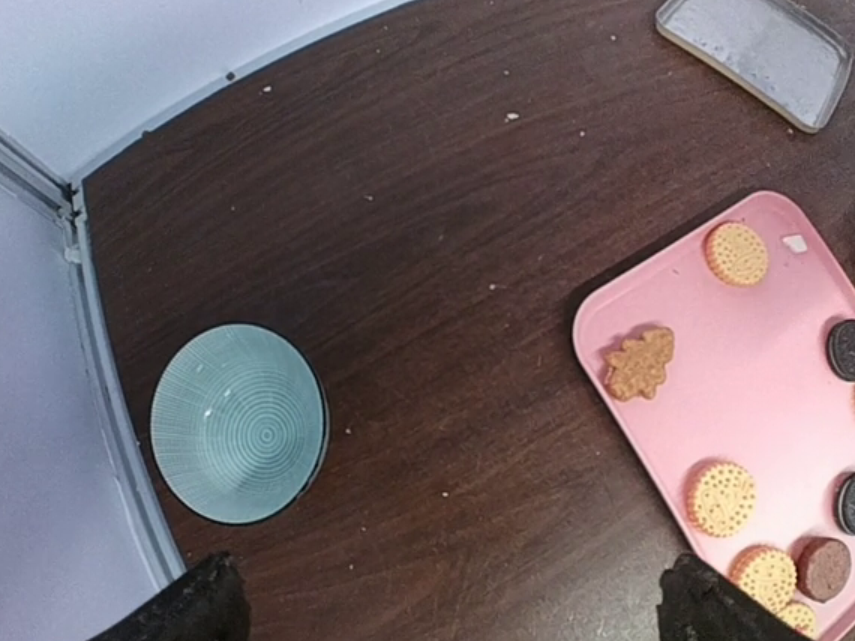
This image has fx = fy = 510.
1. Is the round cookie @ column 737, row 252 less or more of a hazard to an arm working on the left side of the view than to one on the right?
less
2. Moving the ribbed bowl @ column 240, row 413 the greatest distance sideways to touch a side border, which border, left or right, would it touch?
right
